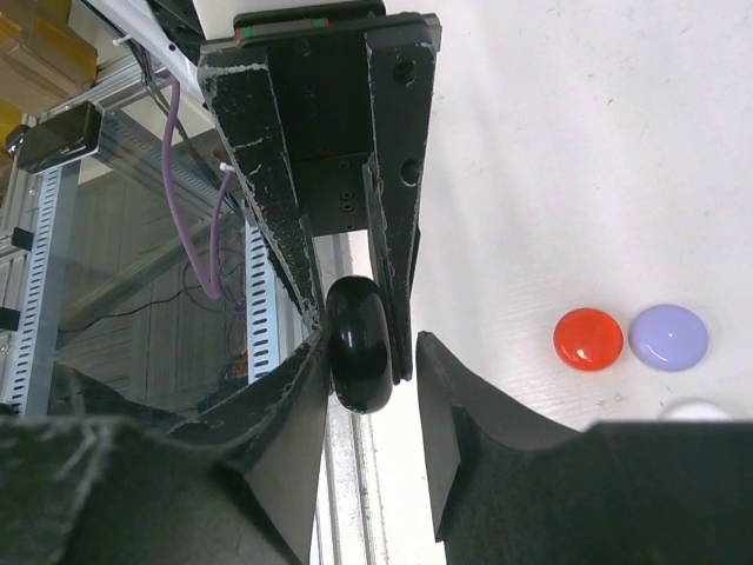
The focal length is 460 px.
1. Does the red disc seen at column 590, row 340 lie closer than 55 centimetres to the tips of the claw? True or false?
true
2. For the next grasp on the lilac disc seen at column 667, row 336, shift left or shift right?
right
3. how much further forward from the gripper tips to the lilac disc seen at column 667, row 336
3.9 inches
